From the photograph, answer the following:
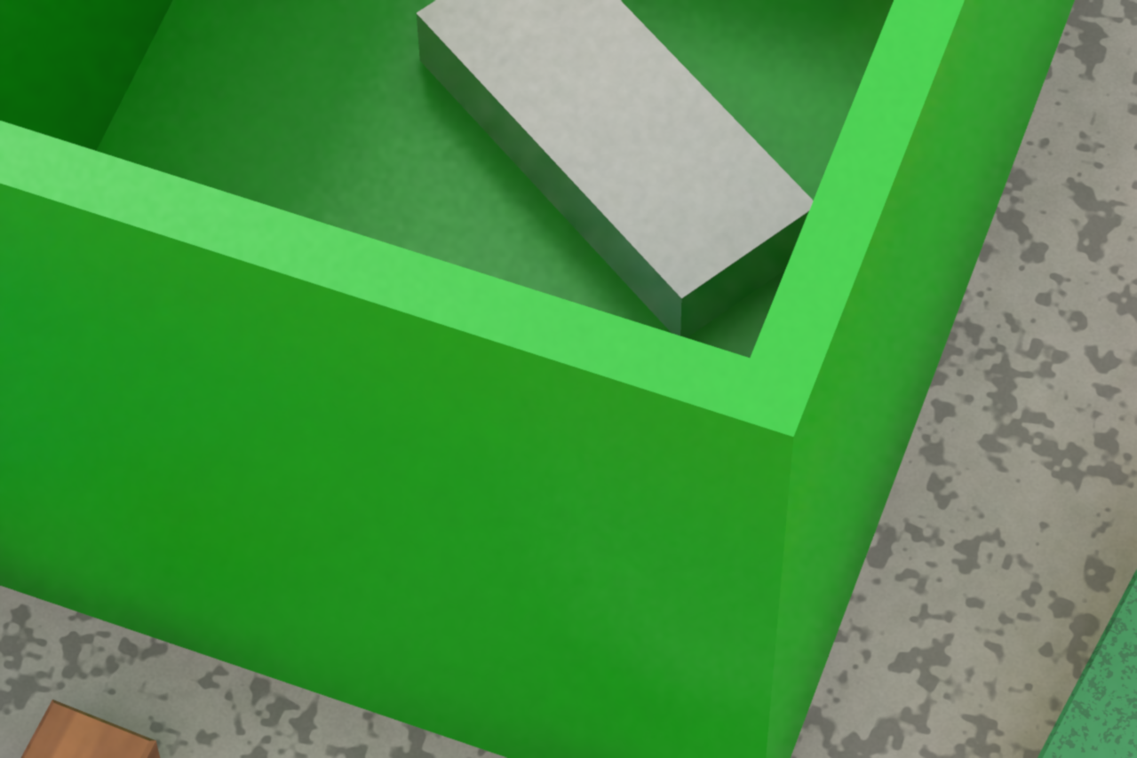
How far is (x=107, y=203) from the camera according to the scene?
2.169 feet

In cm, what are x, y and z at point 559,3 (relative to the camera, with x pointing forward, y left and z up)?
(86.0, 0.2, 8.2)

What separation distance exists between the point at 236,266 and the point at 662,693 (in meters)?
0.14

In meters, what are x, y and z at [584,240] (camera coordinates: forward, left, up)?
(0.852, -0.003, 0.030)

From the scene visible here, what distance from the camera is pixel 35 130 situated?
82.2cm

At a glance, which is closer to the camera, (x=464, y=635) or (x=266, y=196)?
(x=464, y=635)

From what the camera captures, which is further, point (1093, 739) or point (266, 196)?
point (266, 196)

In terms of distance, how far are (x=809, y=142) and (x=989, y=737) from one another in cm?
14.4

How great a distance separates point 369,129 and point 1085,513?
0.18m

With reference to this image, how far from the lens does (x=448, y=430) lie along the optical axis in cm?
68.1

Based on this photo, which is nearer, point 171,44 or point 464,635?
point 464,635

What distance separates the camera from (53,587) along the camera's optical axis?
0.81 m

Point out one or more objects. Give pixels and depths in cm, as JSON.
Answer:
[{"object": "block", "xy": [622, 146], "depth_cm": 84.2}]

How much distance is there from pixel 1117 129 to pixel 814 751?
6.48 inches

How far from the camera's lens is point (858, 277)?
65.6cm

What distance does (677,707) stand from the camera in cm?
74.5

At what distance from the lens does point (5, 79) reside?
79.5 cm

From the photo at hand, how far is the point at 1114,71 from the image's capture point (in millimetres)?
876
